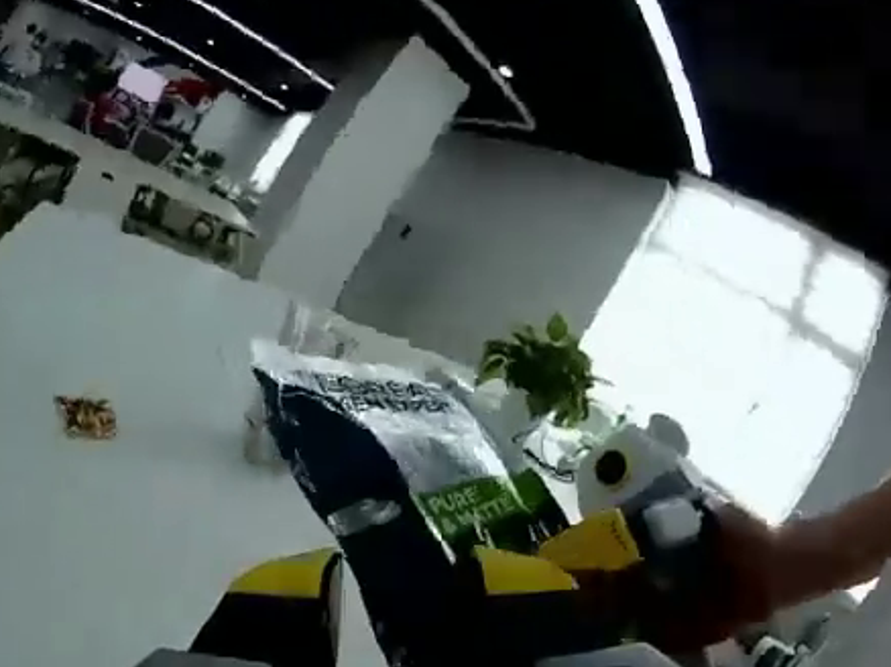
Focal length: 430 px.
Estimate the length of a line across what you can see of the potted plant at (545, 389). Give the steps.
Physical size ≈ 32.7 cm
Edges: (511, 334), (568, 426)
Apparent size = √((568 − 511)² + (426 − 334)²) = 108 px
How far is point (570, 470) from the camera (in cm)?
111.6
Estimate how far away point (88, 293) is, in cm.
54.6
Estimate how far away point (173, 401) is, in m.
0.47
